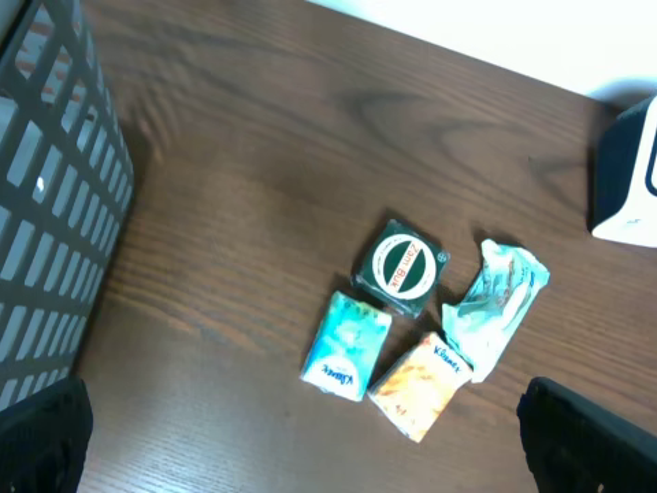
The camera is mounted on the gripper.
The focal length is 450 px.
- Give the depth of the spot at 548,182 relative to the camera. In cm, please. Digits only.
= 45.5
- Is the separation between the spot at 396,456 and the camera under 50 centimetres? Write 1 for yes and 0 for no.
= 1
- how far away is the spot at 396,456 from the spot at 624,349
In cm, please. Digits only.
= 23.9
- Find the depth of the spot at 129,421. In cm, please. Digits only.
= 34.4
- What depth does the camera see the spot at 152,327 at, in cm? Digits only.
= 36.3
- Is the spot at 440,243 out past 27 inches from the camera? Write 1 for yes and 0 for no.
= 0
